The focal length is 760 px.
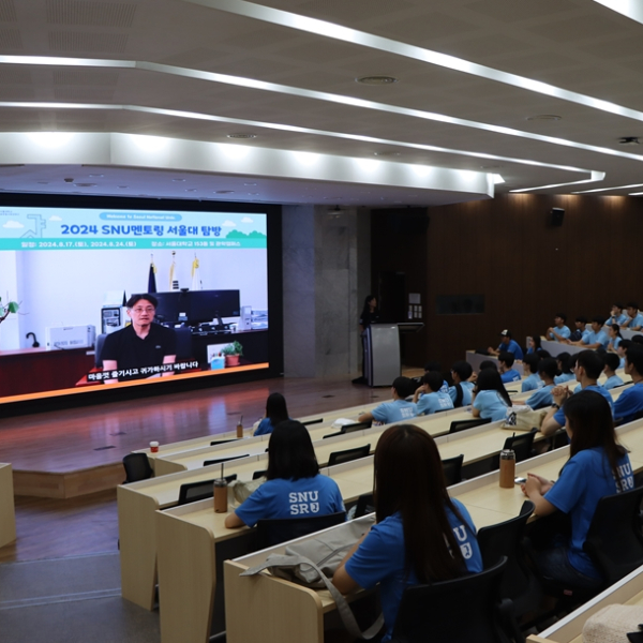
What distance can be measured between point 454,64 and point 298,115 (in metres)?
1.75

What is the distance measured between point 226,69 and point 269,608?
3.28m

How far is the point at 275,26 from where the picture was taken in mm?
3922

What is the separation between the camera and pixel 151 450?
5.68m

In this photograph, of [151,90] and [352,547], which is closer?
[352,547]

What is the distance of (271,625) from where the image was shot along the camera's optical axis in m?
2.90

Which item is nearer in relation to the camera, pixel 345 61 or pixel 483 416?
pixel 345 61

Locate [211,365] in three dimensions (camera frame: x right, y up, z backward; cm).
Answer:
(-177, -72, -1224)

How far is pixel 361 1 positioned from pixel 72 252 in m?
7.84

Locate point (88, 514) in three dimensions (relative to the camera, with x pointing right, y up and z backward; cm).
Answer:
(-207, -171, -673)

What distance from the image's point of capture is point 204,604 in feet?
11.9

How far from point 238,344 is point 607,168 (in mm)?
6311

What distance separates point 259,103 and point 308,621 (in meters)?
4.10

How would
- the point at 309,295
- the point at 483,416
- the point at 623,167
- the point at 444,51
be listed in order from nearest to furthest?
the point at 444,51 < the point at 483,416 < the point at 623,167 < the point at 309,295

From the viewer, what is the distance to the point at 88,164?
279 inches

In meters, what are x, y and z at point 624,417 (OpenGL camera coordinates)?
(2.32, -0.74, -5.83)

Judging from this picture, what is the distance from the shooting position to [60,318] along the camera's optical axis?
10.5m

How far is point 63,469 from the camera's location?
7.42m

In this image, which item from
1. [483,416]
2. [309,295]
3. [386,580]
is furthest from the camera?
[309,295]

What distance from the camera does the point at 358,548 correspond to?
2.57 meters

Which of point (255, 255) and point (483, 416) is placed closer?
point (483, 416)

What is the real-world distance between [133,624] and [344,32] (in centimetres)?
358

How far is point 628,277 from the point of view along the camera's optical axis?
53.9ft
